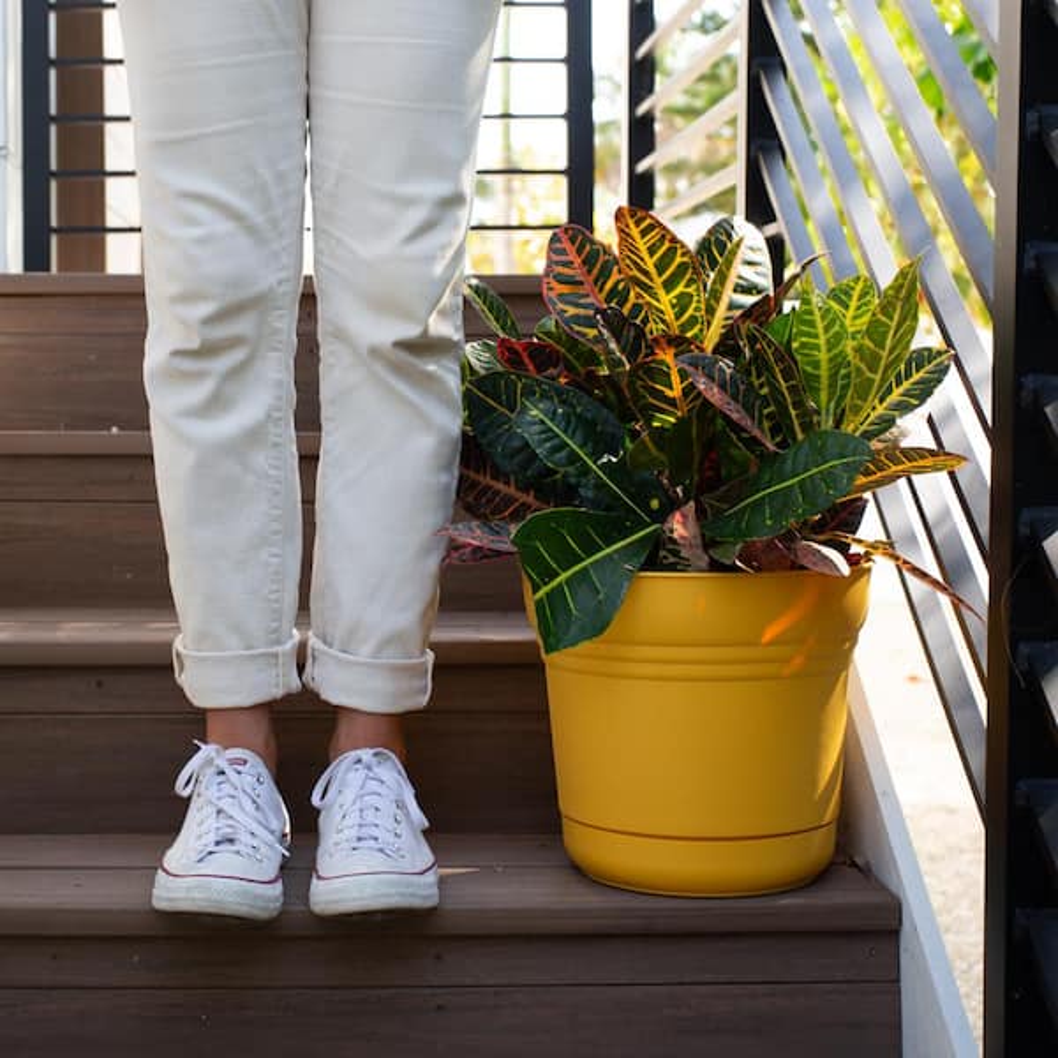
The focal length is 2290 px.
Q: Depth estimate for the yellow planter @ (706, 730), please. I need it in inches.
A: approx. 78.3 in
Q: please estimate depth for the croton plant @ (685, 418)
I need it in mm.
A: approx. 1983 mm
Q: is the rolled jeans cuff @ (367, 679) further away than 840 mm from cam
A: yes
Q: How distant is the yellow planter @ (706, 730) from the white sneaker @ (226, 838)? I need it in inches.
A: approx. 16.8 in
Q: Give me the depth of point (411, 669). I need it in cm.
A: approx. 207.9 cm
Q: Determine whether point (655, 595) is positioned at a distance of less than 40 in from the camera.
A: no
